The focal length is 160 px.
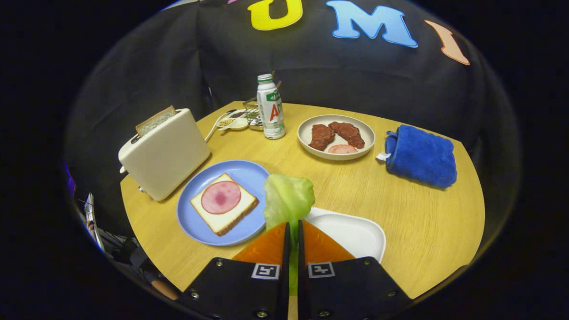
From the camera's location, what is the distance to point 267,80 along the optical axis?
0.333 m

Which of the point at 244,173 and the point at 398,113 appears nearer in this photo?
the point at 244,173

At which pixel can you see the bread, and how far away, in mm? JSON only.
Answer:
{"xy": [223, 217], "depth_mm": 224}

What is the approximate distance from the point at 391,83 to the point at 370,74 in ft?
0.305

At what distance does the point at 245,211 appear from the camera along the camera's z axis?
0.237 m

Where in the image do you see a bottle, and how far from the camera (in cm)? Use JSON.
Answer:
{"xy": [270, 108], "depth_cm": 37.7}

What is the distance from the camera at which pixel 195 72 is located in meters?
0.760

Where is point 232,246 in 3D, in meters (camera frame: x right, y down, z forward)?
(-0.088, 0.159, 0.206)

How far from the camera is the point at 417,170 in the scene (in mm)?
237

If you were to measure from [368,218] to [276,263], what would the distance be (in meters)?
0.207

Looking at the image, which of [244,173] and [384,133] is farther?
[384,133]

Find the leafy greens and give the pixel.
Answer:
(288, 198)

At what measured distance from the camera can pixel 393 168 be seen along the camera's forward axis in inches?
10.76

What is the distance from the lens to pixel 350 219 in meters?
0.215

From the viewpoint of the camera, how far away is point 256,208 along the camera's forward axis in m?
0.254

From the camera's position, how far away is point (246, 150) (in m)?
0.424

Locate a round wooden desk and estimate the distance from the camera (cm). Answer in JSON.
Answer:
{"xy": [414, 222], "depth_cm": 18.1}

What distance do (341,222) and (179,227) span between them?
0.315m

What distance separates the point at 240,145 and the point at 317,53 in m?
0.517

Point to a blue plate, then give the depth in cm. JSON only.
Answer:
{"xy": [200, 225], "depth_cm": 22.7}

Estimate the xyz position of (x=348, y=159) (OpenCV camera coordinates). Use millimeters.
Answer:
(143, -2, 327)

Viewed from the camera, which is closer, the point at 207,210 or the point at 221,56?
the point at 207,210

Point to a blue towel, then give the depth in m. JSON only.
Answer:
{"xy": [420, 158], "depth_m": 0.234}
